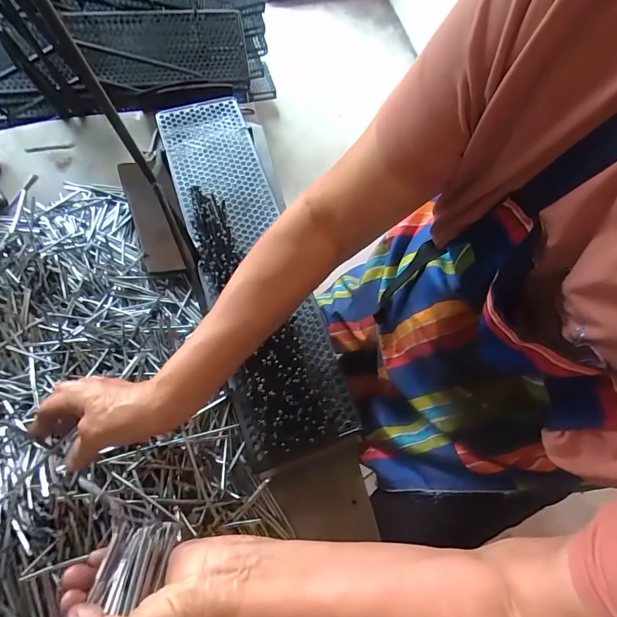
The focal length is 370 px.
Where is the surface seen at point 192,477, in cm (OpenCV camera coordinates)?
(-14.3, 20.7, 44.9)

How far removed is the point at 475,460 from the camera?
0.474m

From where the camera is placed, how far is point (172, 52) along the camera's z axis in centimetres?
78.6

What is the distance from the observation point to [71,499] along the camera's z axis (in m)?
0.404

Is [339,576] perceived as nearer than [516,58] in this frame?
No

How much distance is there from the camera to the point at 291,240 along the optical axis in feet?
1.121

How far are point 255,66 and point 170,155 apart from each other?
1.045 metres

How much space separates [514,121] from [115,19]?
89.2 centimetres

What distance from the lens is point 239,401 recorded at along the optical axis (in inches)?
17.91

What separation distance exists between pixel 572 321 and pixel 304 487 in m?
0.387

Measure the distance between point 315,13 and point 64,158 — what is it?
1.815m

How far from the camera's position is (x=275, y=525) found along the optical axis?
469 millimetres

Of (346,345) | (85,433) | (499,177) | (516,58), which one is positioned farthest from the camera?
(346,345)

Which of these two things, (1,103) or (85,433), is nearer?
(85,433)

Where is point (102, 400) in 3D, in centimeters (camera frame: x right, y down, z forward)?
(-17.6, 7.8, 31.3)

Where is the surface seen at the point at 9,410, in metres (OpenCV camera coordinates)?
(-0.371, 0.126, 0.454)

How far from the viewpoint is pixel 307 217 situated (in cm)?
34.0

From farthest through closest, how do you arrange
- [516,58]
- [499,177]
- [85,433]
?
[85,433], [499,177], [516,58]

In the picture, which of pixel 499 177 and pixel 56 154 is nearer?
pixel 499 177

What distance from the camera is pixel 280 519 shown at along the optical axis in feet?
1.553

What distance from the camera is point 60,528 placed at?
0.395 metres

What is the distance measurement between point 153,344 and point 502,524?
1.749ft

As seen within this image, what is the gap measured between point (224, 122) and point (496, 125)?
21.24 inches
